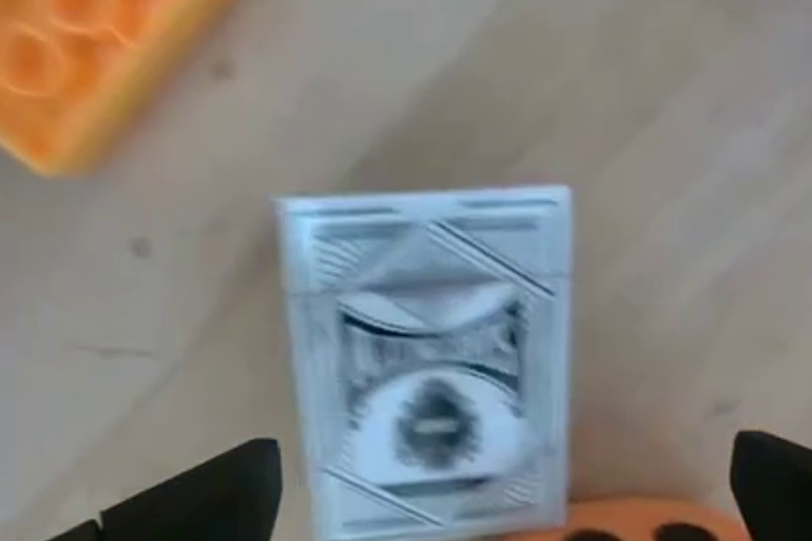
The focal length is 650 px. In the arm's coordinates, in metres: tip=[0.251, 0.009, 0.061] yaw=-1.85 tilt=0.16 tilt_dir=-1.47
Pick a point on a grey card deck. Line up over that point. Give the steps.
Grey card deck: pixel (426, 362)
Spot straight below the gripper: (458, 368)
Offset right in the picture ~ -0.008 m
Offset up in the picture ~ 0.002 m
Picture right, in the arm's axes = (cos(yaw), sin(yaw)) = (cos(-1.85), sin(-1.85)) = (-0.276, -0.961)
Picture up, in the arm's axes = (-sin(yaw), cos(yaw)) = (0.961, -0.276)
Move = offset right * picture right + offset up * picture up = -0.008 * (-0.276, -0.961) + 0.002 * (0.961, -0.276) = (0.004, 0.007) m
Target = tip + move = (0.251, 0.009) + (0.004, 0.007) = (0.255, 0.016) m
Length of the move = sqrt(0.004**2 + 0.007**2) = 0.008 m
Lined up before moving (within 0.02 m)? 0.008 < 0.02, so yes
